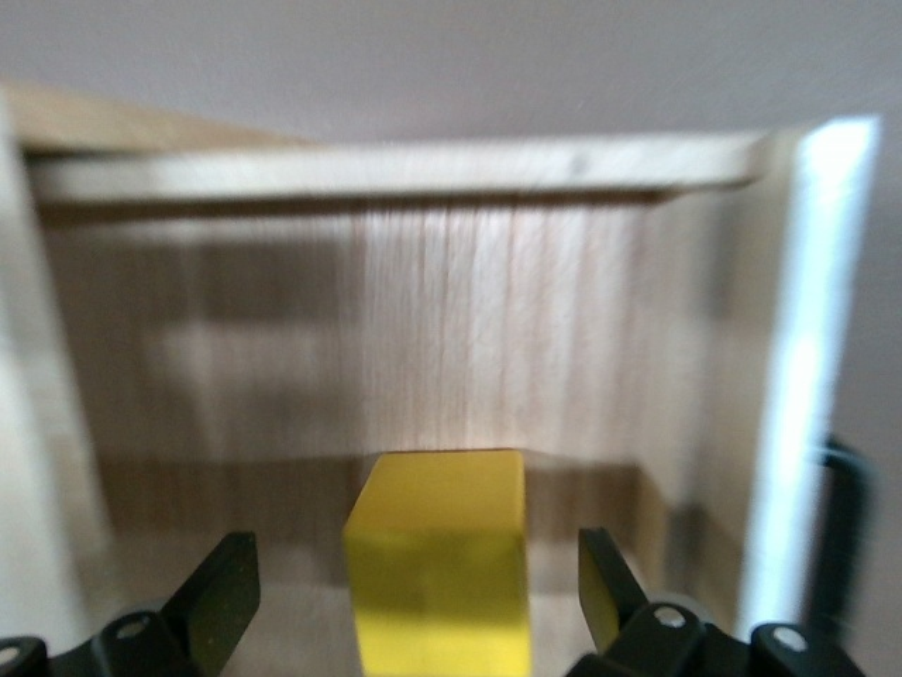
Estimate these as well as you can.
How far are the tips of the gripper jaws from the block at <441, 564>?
About 1.4cm.
